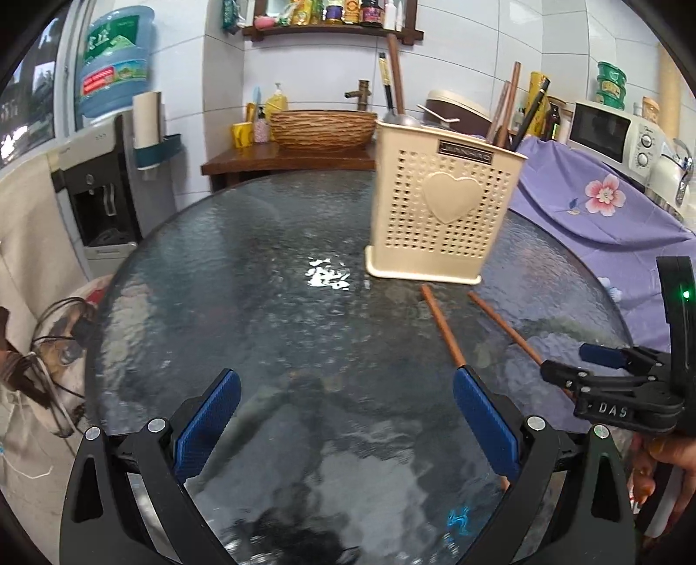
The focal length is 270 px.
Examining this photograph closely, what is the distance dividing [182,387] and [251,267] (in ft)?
0.514

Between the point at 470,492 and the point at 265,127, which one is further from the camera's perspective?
the point at 265,127

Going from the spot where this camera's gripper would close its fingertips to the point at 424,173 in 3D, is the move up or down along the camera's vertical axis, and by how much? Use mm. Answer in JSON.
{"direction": "up", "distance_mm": 136}

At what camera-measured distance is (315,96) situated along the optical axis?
0.940 metres

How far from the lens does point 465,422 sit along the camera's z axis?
162 mm

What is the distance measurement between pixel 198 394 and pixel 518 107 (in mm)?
1610

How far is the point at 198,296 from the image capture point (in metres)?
0.244

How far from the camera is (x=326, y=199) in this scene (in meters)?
0.454

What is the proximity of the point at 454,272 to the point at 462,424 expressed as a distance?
169 millimetres

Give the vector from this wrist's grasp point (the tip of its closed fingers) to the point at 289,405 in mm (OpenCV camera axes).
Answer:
(-40, 42, 38)

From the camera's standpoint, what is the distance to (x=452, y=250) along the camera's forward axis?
0.257 metres

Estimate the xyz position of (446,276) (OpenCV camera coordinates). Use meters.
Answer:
(0.110, -0.017, 0.282)

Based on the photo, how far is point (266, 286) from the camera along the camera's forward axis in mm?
263

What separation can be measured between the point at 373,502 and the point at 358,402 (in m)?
0.072

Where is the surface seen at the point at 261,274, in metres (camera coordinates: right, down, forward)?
(-0.093, -0.019, 0.277)

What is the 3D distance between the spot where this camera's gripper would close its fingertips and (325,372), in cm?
6.8

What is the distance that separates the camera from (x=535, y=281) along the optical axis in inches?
12.07

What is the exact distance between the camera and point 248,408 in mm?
163

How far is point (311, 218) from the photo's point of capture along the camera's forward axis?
0.387 m

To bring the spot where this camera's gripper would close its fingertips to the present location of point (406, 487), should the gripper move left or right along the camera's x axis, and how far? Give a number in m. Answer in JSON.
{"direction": "right", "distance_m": 0.036}

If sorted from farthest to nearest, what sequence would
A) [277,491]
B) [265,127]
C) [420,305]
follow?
[265,127], [420,305], [277,491]

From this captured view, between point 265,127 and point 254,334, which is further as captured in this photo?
point 265,127

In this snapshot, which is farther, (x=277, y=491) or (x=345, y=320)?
(x=345, y=320)

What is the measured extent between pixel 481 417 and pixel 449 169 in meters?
0.198

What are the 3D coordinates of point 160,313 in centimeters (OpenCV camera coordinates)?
(-18.8, 2.1, 22.0)

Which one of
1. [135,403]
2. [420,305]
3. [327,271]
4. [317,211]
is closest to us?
[135,403]

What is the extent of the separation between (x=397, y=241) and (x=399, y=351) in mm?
108
